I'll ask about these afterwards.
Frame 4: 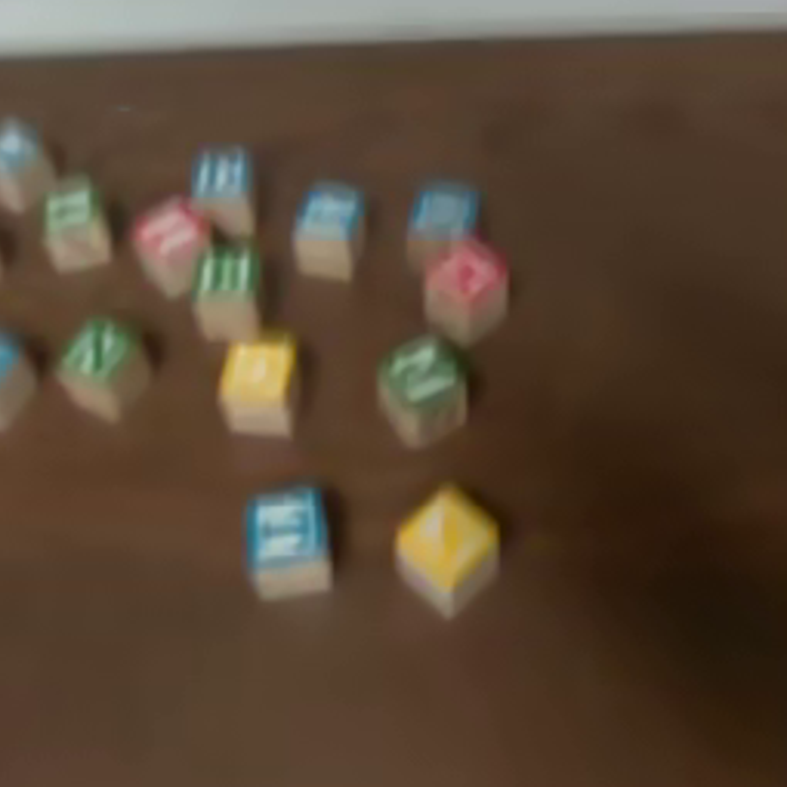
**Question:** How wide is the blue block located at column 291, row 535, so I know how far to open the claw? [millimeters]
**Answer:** 33 mm

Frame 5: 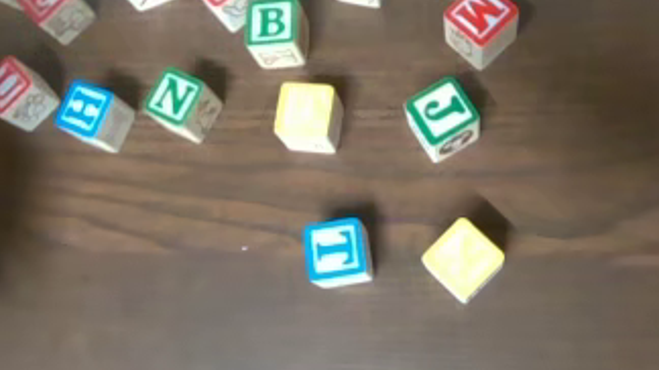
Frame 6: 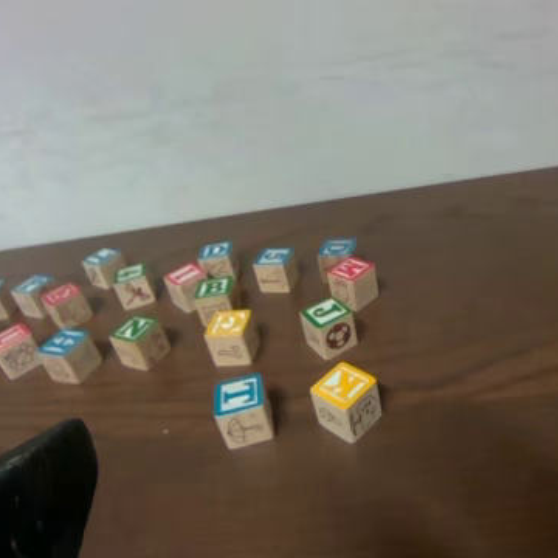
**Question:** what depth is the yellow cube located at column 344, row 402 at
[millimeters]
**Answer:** 291 mm

